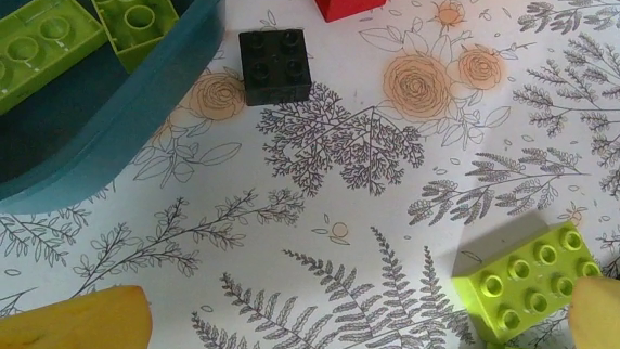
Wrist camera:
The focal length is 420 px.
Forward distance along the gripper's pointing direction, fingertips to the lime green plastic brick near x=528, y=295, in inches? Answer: Still 2.9 inches.
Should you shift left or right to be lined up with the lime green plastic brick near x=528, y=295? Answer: Right, judging by the image.
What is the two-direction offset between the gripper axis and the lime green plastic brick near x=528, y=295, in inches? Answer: Go 3.1 inches right and 2.8 inches down.
